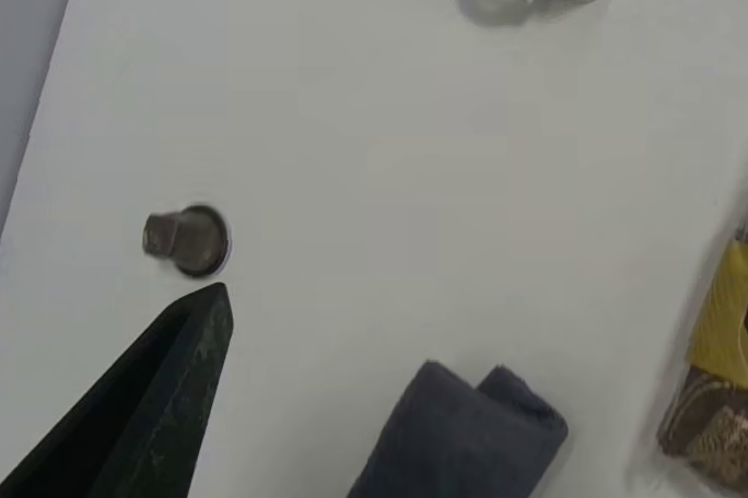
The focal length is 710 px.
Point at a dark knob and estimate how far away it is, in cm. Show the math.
Pixel: (189, 240)
Opposite edges: (143, 241), (230, 241)
Size in pixels = 230 - 143 = 87 px
Physical size ≈ 3.8 cm
Distance from the camera = focal length * physical size / size in pixels = 710 * 3.8 / 87 = 31.0 cm
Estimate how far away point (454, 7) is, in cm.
29.0
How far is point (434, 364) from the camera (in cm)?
25.6
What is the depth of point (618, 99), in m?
0.262
